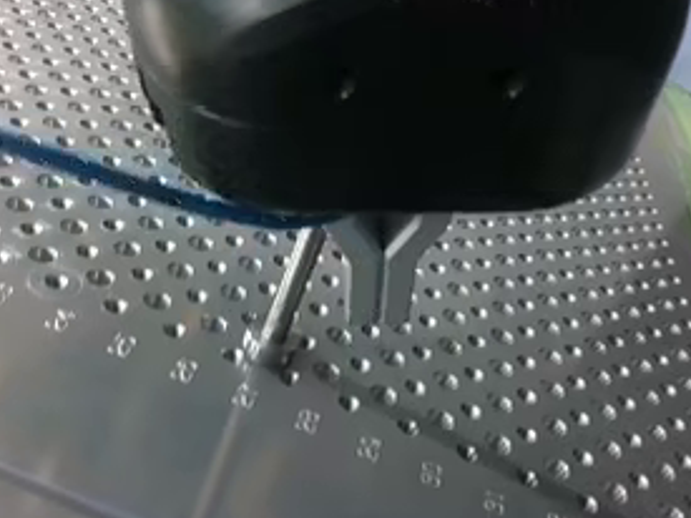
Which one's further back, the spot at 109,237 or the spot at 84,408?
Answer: I'd go with the spot at 109,237.
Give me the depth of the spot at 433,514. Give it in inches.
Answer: 8.5 inches.
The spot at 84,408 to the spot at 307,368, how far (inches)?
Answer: Approximately 2.9 inches.
